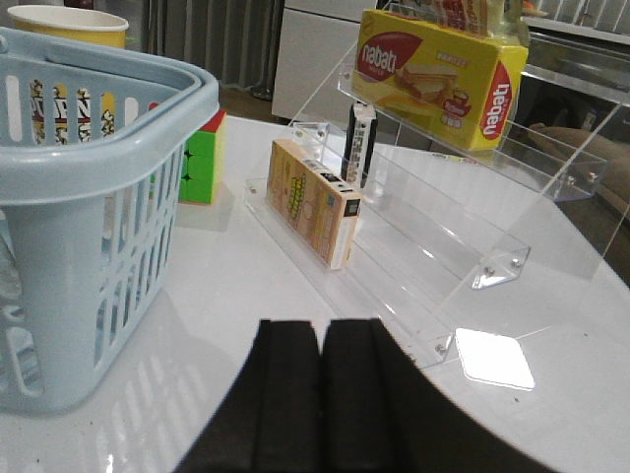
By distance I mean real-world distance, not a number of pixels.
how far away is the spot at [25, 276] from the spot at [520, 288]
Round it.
47 cm.
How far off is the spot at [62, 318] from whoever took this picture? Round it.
26 cm.
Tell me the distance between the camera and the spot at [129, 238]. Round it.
29 cm.
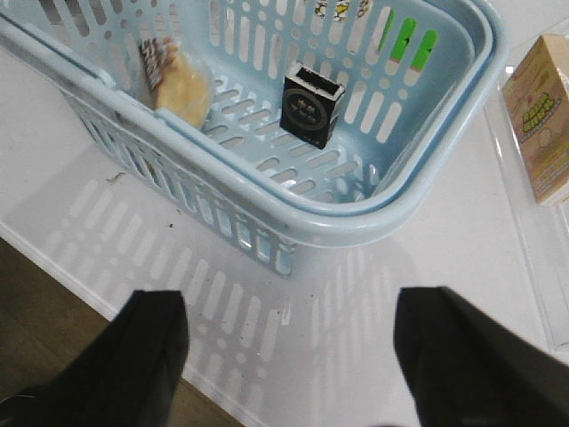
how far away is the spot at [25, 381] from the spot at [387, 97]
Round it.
112 cm.
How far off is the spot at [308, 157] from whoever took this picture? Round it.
45 cm.
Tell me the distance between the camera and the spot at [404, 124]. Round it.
40 cm.
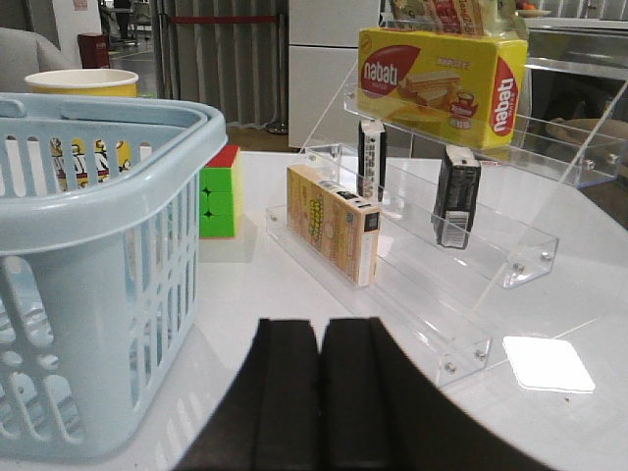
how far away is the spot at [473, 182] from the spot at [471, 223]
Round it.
4 cm.
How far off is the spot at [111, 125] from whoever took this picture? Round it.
39 cm.
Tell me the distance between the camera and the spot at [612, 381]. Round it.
38 cm.
